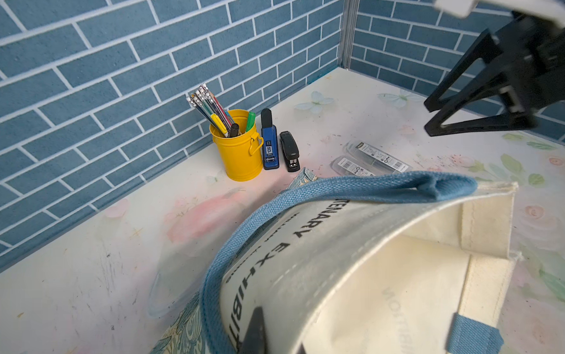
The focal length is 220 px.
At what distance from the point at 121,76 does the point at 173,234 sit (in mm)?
307

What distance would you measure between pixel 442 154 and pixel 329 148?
247 millimetres

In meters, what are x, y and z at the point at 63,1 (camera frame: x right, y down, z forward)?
(-0.332, -0.250, 0.321)

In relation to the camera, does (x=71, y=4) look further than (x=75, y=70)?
No

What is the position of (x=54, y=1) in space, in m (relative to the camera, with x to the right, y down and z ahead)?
(-0.341, -0.245, 0.315)

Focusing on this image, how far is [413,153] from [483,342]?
386 mm

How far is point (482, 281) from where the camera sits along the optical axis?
204 mm

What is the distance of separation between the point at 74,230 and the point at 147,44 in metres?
0.40

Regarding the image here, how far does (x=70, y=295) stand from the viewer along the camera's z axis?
35.5 cm

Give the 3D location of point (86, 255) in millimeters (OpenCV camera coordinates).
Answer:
(-393, 146, 403)

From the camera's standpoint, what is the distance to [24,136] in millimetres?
356

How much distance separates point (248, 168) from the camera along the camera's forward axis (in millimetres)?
476

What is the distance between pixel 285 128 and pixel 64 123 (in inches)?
18.46

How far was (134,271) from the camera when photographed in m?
0.38

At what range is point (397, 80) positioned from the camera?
73.2cm

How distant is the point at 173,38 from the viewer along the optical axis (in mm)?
437

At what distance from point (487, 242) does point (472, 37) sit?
0.61 m

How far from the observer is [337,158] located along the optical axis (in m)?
0.52

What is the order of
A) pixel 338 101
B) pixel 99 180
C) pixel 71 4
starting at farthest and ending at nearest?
pixel 338 101
pixel 99 180
pixel 71 4

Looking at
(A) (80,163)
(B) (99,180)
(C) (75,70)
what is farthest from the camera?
(B) (99,180)

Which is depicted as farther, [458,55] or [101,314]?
[458,55]

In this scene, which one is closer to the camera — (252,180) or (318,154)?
(252,180)

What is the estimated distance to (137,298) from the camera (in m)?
0.34
